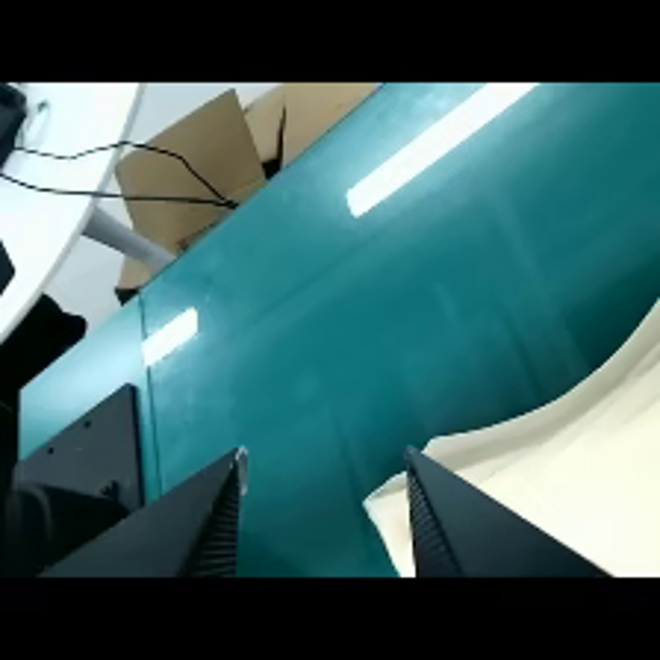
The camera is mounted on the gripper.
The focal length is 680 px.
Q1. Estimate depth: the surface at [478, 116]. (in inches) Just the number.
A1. 16

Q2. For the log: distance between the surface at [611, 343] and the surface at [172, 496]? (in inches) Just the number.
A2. 10

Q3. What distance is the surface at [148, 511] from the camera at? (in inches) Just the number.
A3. 5

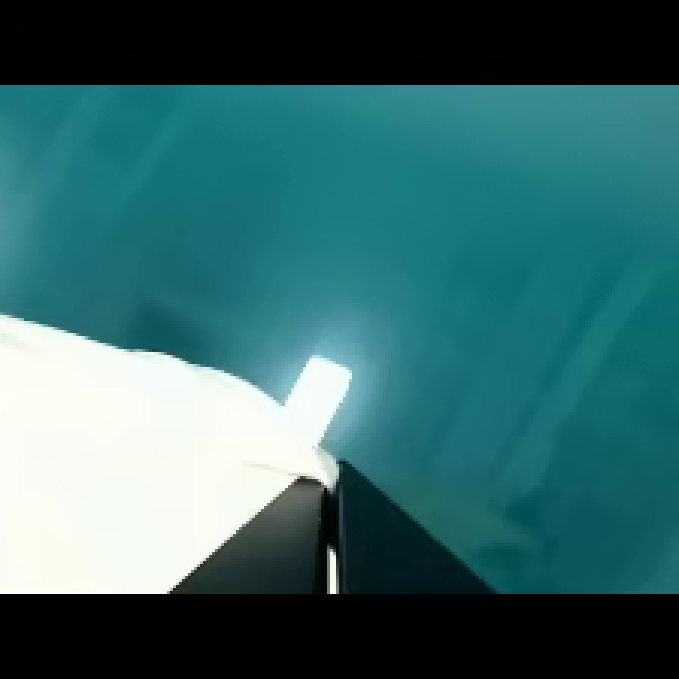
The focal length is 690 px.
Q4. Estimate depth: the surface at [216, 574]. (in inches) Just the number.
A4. 4

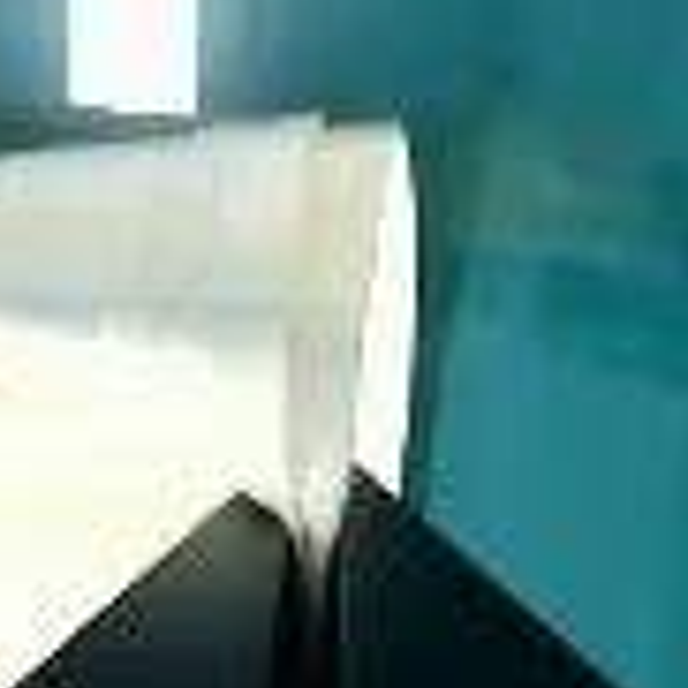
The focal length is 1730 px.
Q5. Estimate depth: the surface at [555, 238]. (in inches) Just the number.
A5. 12

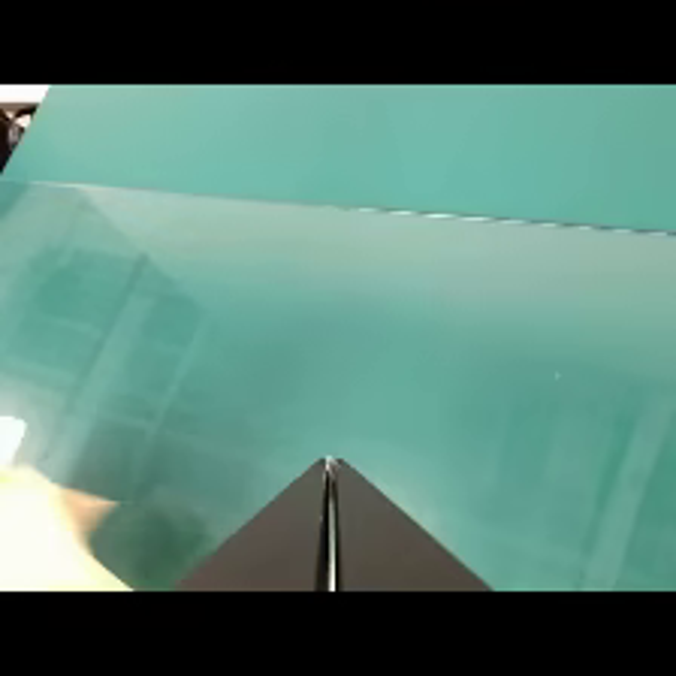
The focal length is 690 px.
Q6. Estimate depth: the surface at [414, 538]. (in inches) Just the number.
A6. 5

